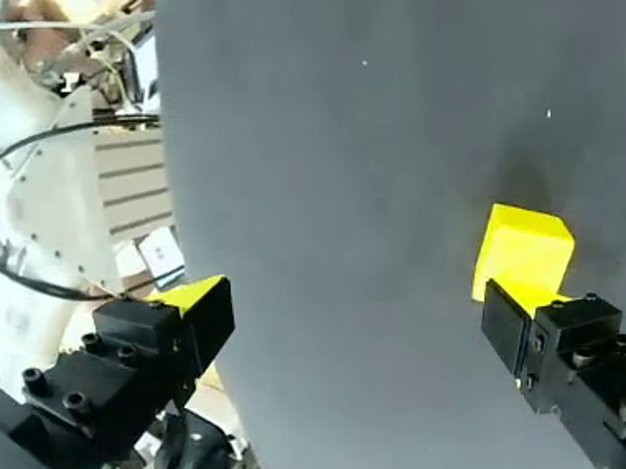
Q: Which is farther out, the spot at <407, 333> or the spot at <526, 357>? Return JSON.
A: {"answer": "spot at <407, 333>"}
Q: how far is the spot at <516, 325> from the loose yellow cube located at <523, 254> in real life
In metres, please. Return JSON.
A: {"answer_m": 0.033}
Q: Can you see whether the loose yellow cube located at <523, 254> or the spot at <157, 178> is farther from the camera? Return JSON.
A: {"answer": "spot at <157, 178>"}
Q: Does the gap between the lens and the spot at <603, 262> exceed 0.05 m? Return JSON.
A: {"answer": true}
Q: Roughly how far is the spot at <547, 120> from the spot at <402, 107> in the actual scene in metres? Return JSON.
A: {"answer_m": 0.060}
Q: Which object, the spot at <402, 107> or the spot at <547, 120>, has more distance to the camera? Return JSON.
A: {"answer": "spot at <402, 107>"}
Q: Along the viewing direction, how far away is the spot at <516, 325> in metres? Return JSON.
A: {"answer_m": 0.077}
